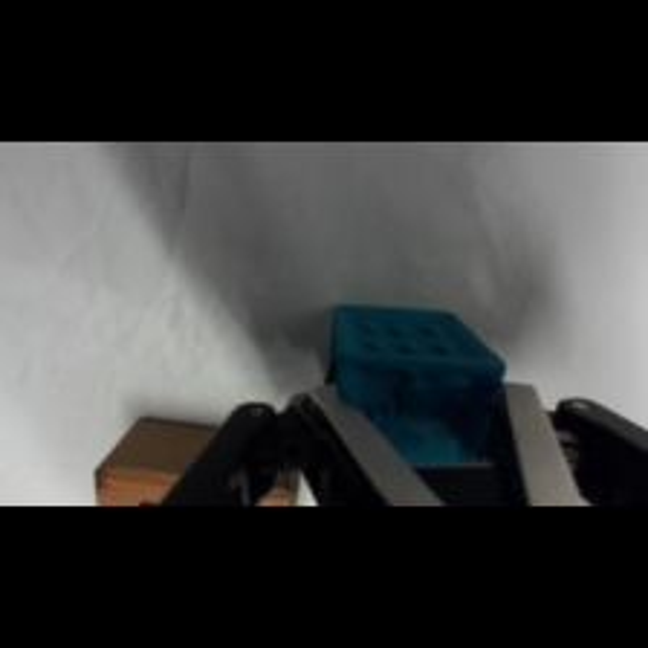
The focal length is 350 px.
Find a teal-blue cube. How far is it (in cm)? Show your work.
Pixel: (426, 380)
Edge pixels: (339, 384), (498, 392)
Size in pixels = sqrt((498 - 339)**2 + (392 - 384)**2) = 159 px
True size ~ 5.0 cm
Distance = focal length * true size / size in pixels = 350 * 5.0 / 159 = 11.0 cm
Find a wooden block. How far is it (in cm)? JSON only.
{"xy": [154, 455], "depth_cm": 15.6}
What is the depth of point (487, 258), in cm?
14.6
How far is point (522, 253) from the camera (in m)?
0.145
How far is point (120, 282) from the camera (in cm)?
15.4
